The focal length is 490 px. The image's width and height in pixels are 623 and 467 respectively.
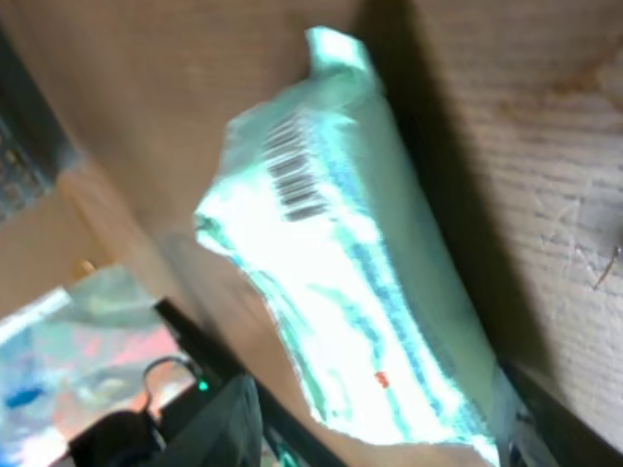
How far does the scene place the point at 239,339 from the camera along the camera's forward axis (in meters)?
0.443

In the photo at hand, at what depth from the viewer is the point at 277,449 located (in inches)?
18.68

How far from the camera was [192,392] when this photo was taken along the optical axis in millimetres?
569

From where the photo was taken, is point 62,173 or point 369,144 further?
point 62,173

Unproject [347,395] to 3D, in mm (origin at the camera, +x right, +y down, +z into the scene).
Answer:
(10, 45, 136)

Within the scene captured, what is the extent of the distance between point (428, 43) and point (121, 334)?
1.147 meters

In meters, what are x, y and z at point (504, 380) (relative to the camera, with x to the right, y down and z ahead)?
(0.033, 0.025, 0.080)

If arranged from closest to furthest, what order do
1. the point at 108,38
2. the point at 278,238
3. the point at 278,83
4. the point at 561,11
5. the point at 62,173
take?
1. the point at 561,11
2. the point at 278,238
3. the point at 278,83
4. the point at 108,38
5. the point at 62,173

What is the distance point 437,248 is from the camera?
12.2cm

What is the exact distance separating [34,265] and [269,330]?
820 mm

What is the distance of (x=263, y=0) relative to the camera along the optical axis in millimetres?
137

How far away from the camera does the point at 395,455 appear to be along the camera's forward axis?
295mm

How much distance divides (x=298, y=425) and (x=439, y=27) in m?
0.420

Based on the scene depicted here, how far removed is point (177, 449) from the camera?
2.70 inches

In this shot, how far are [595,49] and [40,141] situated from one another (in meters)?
0.587

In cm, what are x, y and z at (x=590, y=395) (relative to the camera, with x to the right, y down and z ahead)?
(7.1, 4.1, 11.8)

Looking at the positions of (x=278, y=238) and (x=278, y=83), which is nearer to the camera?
(x=278, y=238)

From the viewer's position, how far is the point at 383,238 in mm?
108

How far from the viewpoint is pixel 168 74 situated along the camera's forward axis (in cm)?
22.4

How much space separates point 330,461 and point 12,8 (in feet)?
1.471

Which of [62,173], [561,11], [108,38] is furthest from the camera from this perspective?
[62,173]

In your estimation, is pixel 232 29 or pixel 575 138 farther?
pixel 232 29

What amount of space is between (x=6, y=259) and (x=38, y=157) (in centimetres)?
50.8
